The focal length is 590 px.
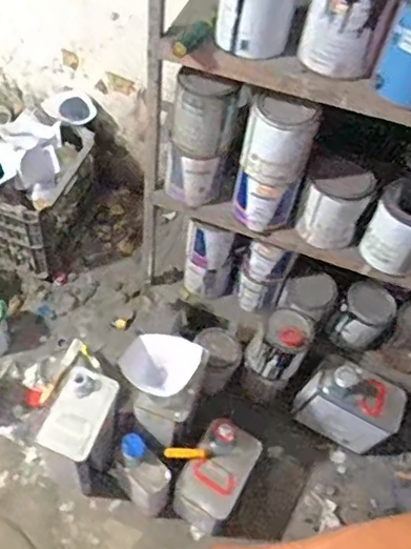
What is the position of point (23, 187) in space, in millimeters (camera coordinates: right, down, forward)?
(-453, -216, 1419)

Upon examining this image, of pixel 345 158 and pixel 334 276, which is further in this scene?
pixel 334 276

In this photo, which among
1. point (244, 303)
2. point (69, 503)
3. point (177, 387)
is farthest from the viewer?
point (244, 303)

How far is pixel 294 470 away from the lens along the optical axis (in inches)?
53.40

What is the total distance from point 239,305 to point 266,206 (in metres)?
0.407

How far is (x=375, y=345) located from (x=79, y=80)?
96.7 centimetres

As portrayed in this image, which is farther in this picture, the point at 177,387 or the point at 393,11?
the point at 177,387

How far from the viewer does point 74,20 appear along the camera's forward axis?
1.359 metres

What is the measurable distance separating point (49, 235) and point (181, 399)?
57.7 cm

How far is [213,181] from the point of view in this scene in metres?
1.080

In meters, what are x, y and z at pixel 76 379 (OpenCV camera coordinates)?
(-0.250, 0.200, 1.127)

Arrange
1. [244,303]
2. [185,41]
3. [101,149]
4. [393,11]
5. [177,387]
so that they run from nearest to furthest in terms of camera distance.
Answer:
1. [393,11]
2. [185,41]
3. [177,387]
4. [244,303]
5. [101,149]

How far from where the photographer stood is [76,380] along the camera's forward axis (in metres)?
1.127

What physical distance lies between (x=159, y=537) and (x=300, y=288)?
61.5 centimetres

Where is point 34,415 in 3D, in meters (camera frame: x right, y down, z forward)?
(-0.397, 0.326, 1.347)

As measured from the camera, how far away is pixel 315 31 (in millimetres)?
818

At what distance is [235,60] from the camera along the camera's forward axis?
2.888 feet

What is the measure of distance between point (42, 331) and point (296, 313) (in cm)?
64.5

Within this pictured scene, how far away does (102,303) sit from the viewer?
156.4 centimetres

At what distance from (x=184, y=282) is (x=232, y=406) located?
1.030 feet

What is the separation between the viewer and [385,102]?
2.786ft

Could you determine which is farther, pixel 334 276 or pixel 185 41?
pixel 334 276

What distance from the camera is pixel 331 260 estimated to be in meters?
1.158
